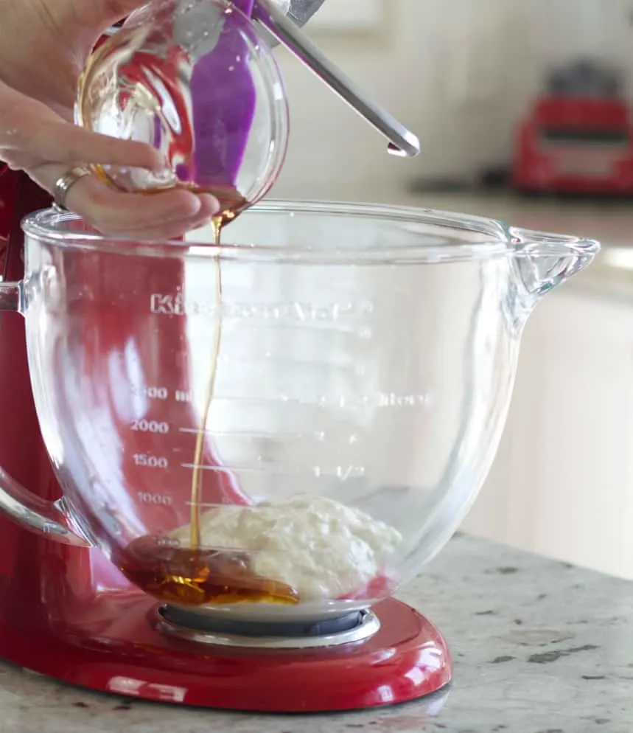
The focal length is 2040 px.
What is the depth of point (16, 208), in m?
1.02
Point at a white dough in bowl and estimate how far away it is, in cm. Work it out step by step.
Position in the image: (303, 542)
Opposite edges: (175, 531), (389, 555)
Apparent span = √((389 − 175)² + (555 − 531)²) = 215 px
Physical span ≈ 9.8 cm
Depth = focal length × physical span ÷ apparent span = 2040 × 9.8 ÷ 215 = 93.0 cm
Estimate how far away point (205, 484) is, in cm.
93.6
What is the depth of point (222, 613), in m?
0.94
